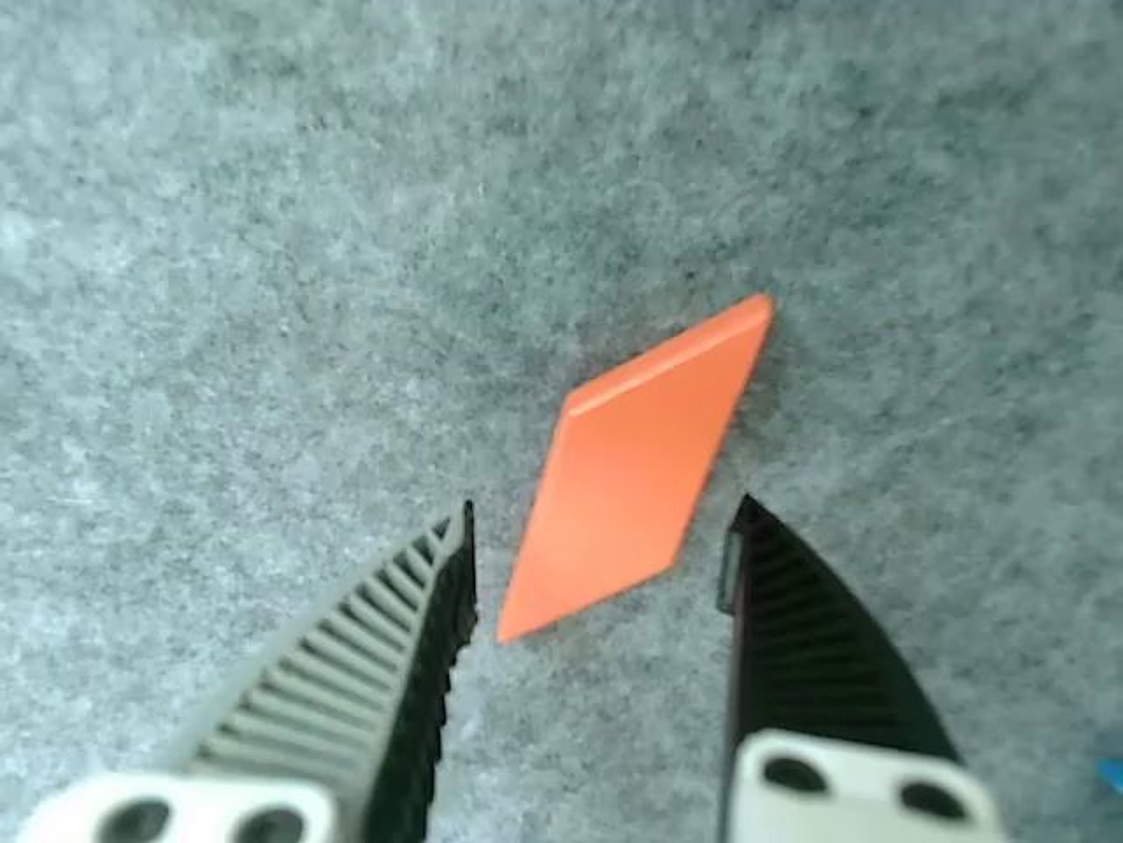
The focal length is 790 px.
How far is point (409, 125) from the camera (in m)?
0.116
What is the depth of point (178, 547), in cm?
14.0
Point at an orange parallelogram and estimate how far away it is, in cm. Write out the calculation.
Pixel: (637, 434)
Opposite edges: (554, 435), (697, 494)
Size in the image = √((697 - 554)² + (494 - 435)²) = 155 px
Actual size ≈ 2.5 cm
Distance from the camera = focal length · actual size / size in the image = 790 · 2.5 / 155 = 12.7 cm
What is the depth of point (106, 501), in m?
0.137
